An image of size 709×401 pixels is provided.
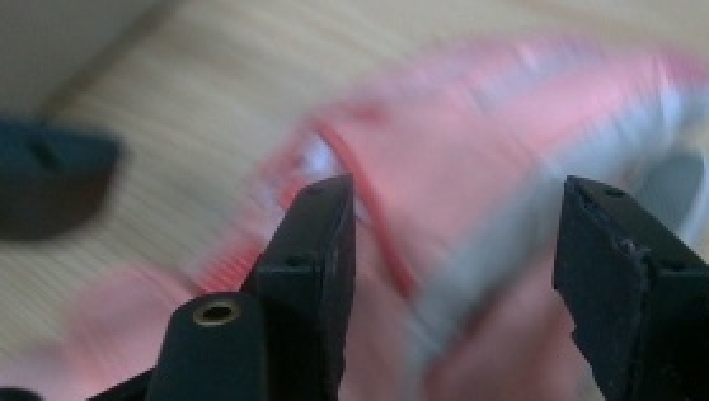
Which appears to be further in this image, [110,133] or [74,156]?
[110,133]

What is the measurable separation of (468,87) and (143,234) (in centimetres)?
15.9

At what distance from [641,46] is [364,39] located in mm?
127

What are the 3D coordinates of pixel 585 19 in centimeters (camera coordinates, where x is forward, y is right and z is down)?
(25.1, 10.9, -8.6)

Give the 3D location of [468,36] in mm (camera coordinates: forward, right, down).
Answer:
(256, 54, -77)

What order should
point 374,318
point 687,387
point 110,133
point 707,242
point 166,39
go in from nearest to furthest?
1. point 687,387
2. point 374,318
3. point 707,242
4. point 110,133
5. point 166,39

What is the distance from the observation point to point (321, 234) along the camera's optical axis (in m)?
0.077

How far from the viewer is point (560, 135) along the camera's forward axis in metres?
0.096

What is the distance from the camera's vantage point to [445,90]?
117 mm

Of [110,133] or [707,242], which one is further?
[110,133]

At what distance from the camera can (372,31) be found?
266 mm

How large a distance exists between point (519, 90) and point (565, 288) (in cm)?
4.4

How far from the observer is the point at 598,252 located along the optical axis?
7.8 centimetres

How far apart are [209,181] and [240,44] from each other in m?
0.080

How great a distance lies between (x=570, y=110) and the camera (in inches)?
3.97

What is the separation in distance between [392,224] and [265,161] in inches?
5.90

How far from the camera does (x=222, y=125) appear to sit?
0.250 m

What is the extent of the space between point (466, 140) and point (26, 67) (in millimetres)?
225

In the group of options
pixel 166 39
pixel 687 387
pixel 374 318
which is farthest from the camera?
pixel 166 39

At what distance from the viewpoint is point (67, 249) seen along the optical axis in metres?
0.229

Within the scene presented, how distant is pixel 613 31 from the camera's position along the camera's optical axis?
9.62 inches

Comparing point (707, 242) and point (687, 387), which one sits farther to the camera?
point (707, 242)

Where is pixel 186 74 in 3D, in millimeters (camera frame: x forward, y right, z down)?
(270, -79, -60)
